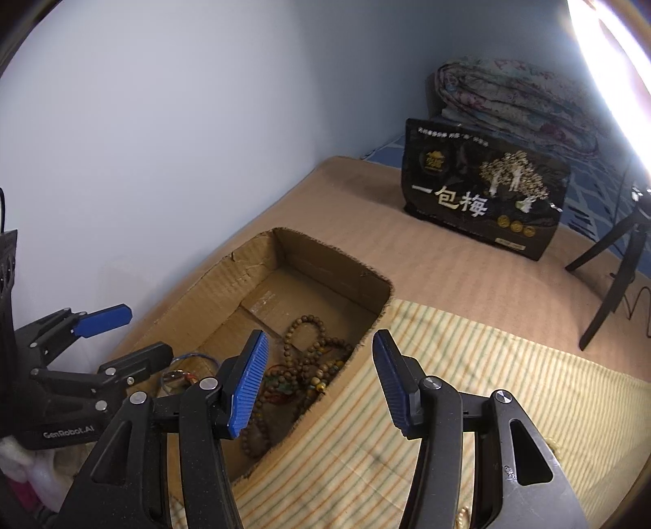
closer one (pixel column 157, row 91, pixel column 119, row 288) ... pixel column 157, row 91
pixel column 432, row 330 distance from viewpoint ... 229 millimetres
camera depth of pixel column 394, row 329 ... 240 millimetres
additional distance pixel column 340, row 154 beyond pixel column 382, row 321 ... 346 millimetres
